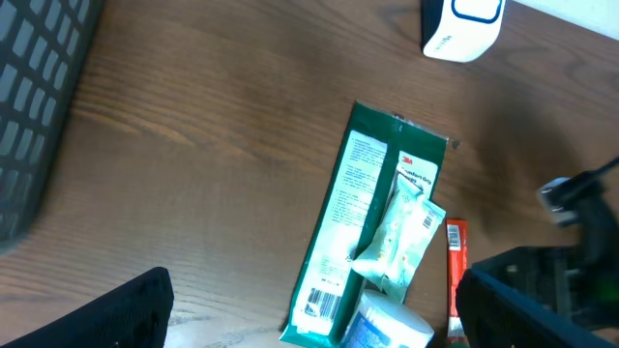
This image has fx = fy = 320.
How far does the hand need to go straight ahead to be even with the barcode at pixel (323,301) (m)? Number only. 0.188
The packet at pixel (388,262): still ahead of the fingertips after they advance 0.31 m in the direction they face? no
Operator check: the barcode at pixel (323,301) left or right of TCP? right
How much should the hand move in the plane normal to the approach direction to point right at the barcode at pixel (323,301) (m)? right: 0.014; down: 0.216
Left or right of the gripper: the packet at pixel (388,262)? right
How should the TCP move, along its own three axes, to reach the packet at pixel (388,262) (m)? right: 0.086; down: 0.171; forward: 0.203
